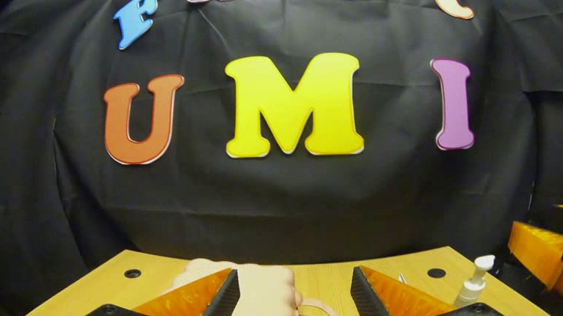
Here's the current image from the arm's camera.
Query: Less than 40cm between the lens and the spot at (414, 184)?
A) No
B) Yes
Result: A
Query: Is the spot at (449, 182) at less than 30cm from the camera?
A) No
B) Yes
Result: A
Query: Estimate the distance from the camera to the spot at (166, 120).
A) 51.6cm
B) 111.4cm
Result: A
